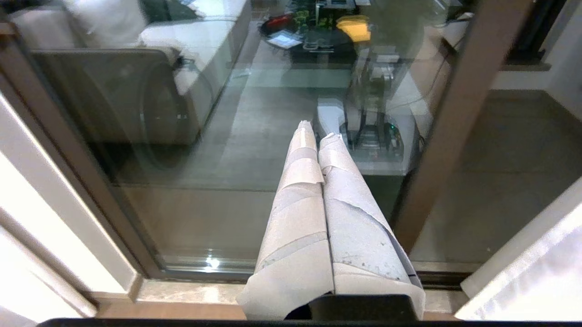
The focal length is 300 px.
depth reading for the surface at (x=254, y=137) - 0.706 m.
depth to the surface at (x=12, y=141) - 0.678 m.
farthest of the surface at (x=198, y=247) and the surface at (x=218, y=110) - The surface at (x=198, y=247).
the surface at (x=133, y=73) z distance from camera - 0.607 m.
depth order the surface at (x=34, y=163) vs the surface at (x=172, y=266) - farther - The surface at (x=172, y=266).
